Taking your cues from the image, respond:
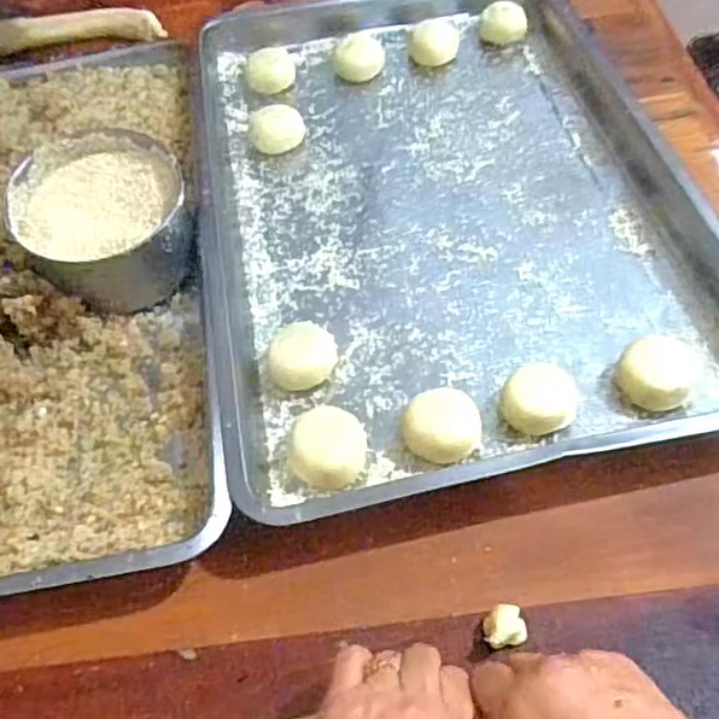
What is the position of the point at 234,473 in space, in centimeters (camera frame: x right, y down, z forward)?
(-8.1, 7.4, 47.2)

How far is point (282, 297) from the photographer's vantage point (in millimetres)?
604

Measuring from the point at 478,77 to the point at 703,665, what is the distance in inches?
22.84

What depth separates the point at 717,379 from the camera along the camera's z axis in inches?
20.45

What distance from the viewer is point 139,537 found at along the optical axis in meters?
0.48

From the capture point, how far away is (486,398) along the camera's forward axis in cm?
53.3

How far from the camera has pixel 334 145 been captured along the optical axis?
28.08 inches

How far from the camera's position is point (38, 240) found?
573mm

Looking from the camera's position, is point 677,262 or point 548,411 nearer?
point 548,411

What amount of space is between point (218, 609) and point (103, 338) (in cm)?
24.4

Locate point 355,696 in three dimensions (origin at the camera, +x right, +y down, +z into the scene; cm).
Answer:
(-0.2, 17.1, 36.7)

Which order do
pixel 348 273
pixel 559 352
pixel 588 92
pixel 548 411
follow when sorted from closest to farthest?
1. pixel 548 411
2. pixel 559 352
3. pixel 348 273
4. pixel 588 92

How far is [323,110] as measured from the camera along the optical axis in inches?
29.28

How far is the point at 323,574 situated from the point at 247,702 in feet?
0.28

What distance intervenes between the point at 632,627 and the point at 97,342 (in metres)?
0.44

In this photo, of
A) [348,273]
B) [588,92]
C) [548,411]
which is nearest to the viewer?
[548,411]

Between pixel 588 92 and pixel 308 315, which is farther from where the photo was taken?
pixel 588 92

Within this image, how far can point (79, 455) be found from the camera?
0.53 m

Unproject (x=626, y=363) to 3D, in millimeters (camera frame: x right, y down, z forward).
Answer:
(189, 3, 514)

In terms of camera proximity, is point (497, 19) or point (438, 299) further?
point (497, 19)

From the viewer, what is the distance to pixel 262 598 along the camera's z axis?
469 millimetres

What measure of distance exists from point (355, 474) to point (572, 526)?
0.15 m

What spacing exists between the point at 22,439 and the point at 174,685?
0.716 ft
